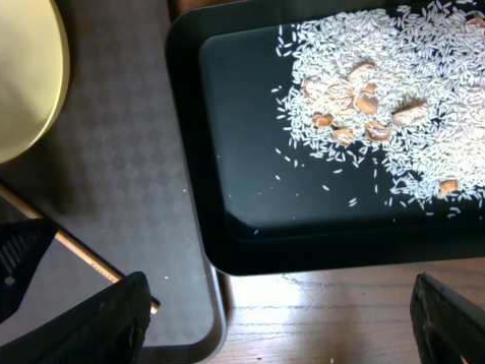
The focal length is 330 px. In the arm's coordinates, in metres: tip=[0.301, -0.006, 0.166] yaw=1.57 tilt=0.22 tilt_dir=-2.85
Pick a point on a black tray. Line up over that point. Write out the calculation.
Black tray: at (281, 227)
Going straight down, the gripper lands at: (291, 178)
Error right in the picture ≈ -0.009 m
Error up in the picture ≈ -0.043 m
Picture right, in the arm's axes = (cos(yaw), sin(yaw)) = (cos(1.57), sin(1.57)) = (0.001, 1.000)
Picture up, in the arm's axes = (-sin(yaw), cos(yaw)) = (-1.000, 0.001)
Move = error right · picture right + error up · picture up = -0.009 · (0.001, 1.000) + (-0.043) · (-1.000, 0.001) = (0.043, -0.009) m
Goal = tip + move = (0.301, -0.006) + (0.043, -0.009) = (0.344, -0.015) m
Length of the move = √(0.043² + (-0.009)²) = 0.044 m
Lined up already (within 0.02 m)? 0.044 ≥ 0.02, so no
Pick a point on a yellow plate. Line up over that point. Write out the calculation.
Yellow plate: at (11, 51)
Going straight down, the gripper lands at: (291, 178)
Error right in the picture ≈ -0.223 m
Error up in the picture ≈ 0.098 m
Picture right, in the arm's axes = (cos(yaw), sin(yaw)) = (cos(1.57), sin(1.57)) = (0.001, 1.000)
Picture up, in the arm's axes = (-sin(yaw), cos(yaw)) = (-1.000, 0.001)
Move = error right · picture right + error up · picture up = -0.223 · (0.001, 1.000) + 0.098 · (-1.000, 0.001) = (-0.098, -0.223) m
Goal = tip + move = (0.301, -0.006) + (-0.098, -0.223) = (0.203, -0.229) m
Length of the move = √((-0.098)² + (-0.223)²) = 0.244 m
Lined up already (within 0.02 m)? 0.244 ≥ 0.02, so no
